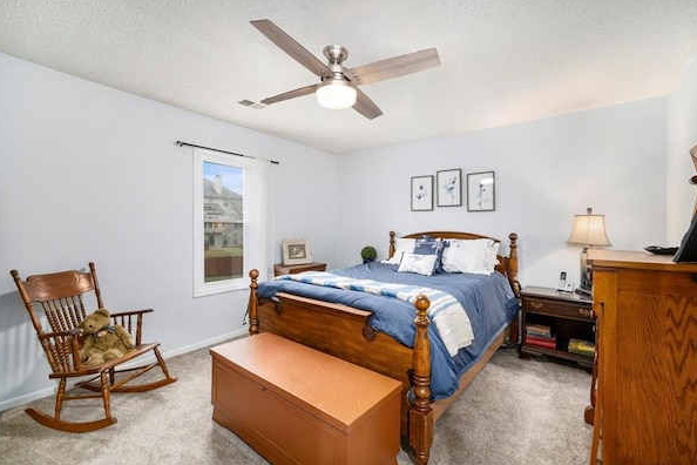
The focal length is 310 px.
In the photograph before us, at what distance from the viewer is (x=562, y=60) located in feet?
7.18

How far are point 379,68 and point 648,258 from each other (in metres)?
1.58

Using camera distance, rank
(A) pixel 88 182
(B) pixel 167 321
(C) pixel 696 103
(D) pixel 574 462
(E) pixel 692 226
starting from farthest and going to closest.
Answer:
(B) pixel 167 321, (A) pixel 88 182, (C) pixel 696 103, (D) pixel 574 462, (E) pixel 692 226

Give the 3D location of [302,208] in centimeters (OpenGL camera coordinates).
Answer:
(-66, 35, -454)

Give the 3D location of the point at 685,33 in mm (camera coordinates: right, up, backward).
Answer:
(2047, 1207, -1863)

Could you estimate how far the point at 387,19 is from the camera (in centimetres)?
178

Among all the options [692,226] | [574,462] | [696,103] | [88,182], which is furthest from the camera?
[88,182]

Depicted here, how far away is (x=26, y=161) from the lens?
2371 millimetres

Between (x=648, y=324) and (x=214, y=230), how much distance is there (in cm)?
369

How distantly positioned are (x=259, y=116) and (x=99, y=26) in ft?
5.25

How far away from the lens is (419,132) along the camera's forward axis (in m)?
3.91

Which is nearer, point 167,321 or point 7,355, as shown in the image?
point 7,355

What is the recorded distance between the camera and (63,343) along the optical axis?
2.11m

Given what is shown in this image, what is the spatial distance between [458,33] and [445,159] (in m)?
2.26

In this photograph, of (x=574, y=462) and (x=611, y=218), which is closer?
(x=574, y=462)

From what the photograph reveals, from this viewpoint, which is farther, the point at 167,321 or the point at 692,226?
the point at 167,321

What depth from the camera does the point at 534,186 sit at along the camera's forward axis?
3440mm

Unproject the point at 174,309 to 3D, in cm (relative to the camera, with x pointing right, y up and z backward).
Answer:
(-176, -77, -322)

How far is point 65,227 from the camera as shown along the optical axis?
8.39 ft

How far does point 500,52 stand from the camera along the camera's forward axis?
2103 mm

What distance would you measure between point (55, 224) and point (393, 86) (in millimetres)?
2943

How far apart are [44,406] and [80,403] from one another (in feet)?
0.76

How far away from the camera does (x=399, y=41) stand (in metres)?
1.98
